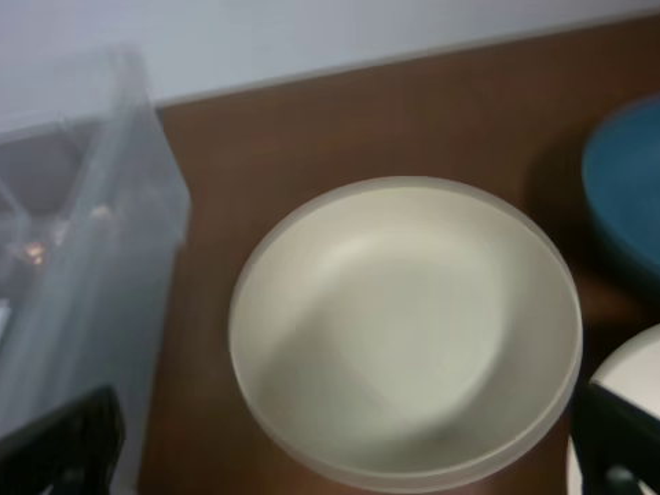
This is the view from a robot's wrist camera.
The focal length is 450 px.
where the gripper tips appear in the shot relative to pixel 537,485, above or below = Above.
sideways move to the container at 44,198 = Left 287 mm.
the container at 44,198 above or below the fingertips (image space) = Above.
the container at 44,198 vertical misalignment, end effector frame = Down 66 mm.
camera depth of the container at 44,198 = 433 mm.
